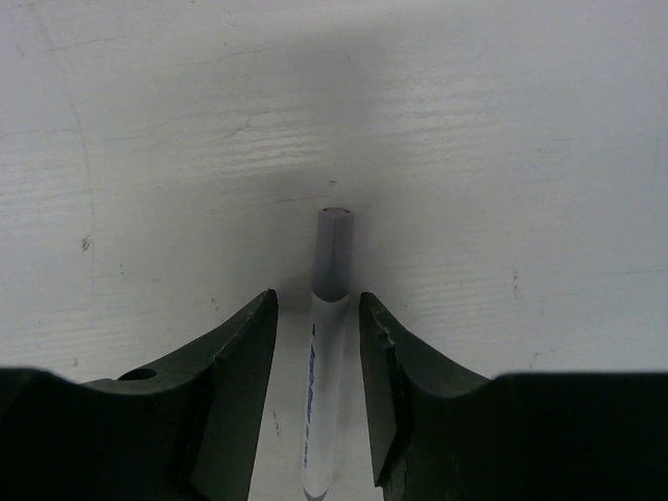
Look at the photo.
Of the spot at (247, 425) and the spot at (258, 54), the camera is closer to the spot at (247, 425).
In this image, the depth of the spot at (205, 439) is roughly 69 mm.
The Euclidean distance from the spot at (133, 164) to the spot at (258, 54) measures 57 mm.
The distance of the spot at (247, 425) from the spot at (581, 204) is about 129 mm.
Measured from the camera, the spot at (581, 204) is 141 mm away.
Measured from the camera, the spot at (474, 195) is 141 mm away.
